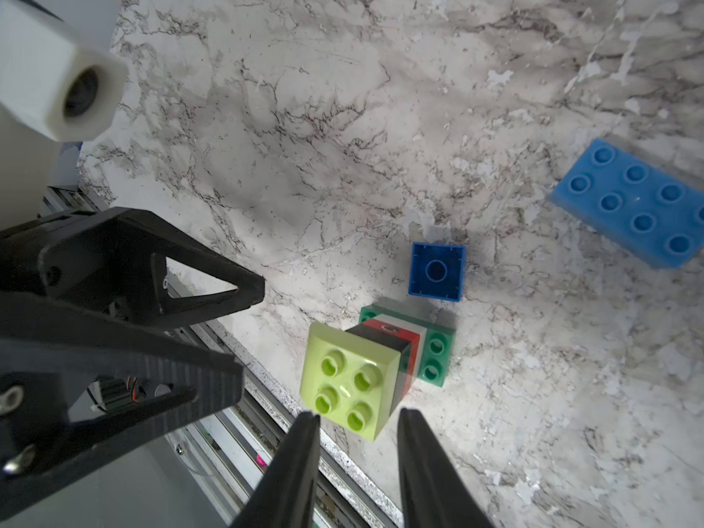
Operator: How far apart sideways are the gripper tips and the upturned blue square at (438, 272), and in what direction?
Robot: right by 0.054m
Operator: On the wrist camera, does the arm need to shift up or down to be pointed dead at the long blue brick at (641, 203)?
Robot: up
Operator: Work out how far the gripper fingertips are from the lime brick at (352, 379).
Robot: about 0.030m
